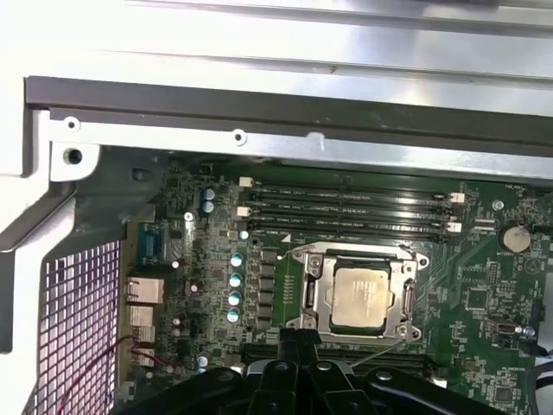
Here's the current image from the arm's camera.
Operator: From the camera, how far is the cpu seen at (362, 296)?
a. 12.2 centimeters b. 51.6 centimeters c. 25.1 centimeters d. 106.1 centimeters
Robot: c
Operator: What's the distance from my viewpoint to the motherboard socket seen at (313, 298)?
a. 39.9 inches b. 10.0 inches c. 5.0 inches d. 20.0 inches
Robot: b
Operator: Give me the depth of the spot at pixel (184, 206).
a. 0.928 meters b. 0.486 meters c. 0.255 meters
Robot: c
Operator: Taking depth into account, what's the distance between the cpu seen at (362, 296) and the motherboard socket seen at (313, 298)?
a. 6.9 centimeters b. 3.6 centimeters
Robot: b
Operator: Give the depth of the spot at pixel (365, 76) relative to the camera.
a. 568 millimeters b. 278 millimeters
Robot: b
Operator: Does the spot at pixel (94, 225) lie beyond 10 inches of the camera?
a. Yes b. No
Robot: b
